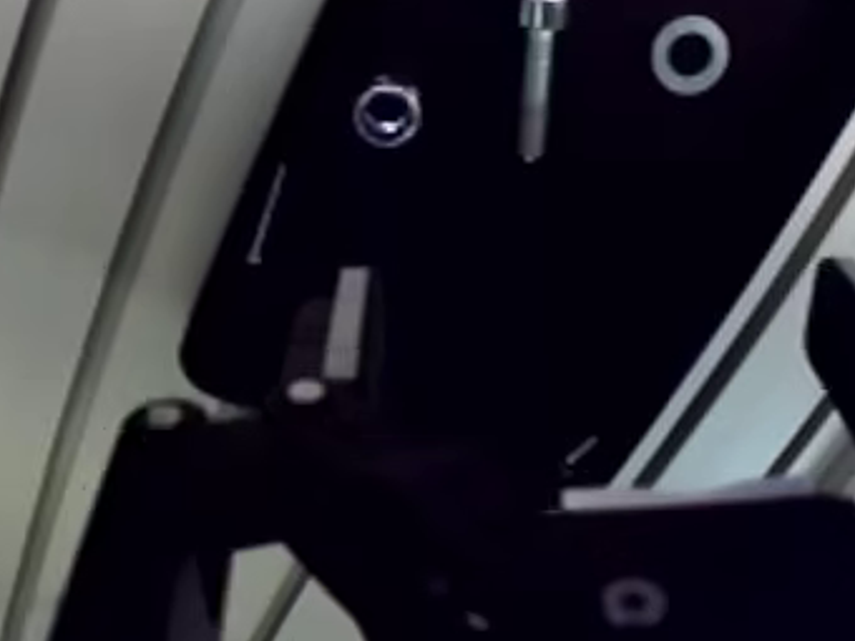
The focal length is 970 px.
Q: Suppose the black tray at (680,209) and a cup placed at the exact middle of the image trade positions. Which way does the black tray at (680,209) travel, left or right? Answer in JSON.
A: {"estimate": "left"}
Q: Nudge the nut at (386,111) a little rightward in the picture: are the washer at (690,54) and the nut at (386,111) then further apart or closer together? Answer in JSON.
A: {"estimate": "closer together"}
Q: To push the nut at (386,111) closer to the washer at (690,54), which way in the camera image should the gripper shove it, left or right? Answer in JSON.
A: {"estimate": "right"}
